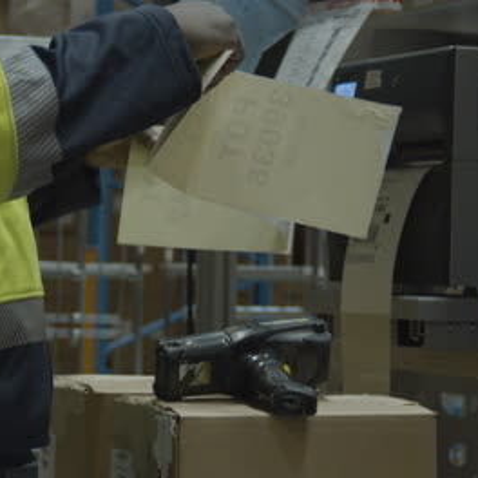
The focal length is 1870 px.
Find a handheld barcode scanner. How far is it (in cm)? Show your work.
Position in the image: (250, 364)
Edges: (156, 368), (328, 361)
Apparent span = √((328 − 156)² + (368 − 361)²) = 172 px
Real span ≈ 19.4 cm
Depth = focal length × real span ÷ apparent span = 1870 × 19.4 ÷ 172 = 210.9 cm
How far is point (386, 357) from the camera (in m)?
2.438
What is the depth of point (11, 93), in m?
1.696
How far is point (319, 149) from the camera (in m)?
2.221
